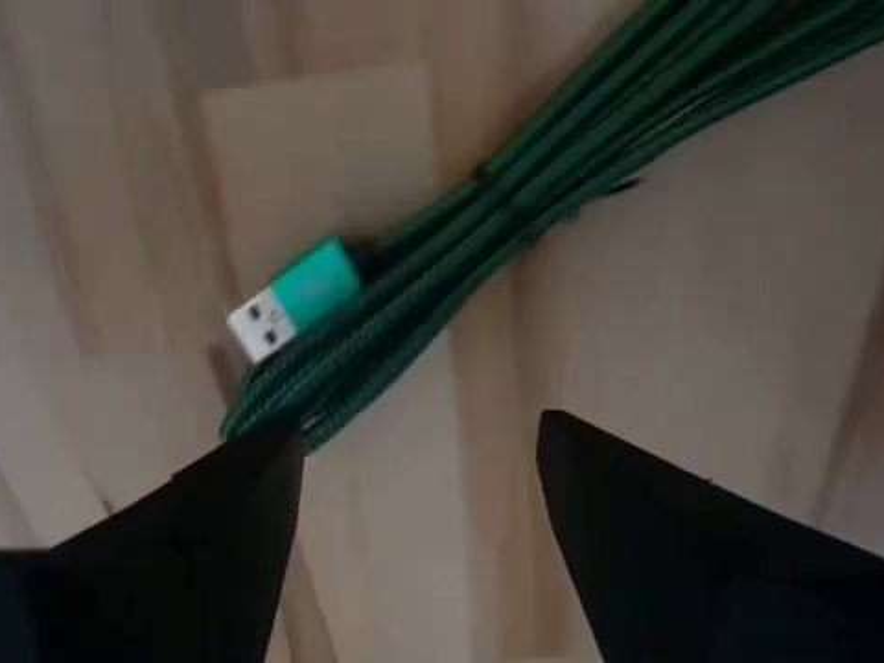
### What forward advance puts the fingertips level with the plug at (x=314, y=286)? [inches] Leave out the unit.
0.7

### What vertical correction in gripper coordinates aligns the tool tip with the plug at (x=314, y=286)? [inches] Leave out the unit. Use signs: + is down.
-1.0

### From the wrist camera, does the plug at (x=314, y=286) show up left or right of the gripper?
left

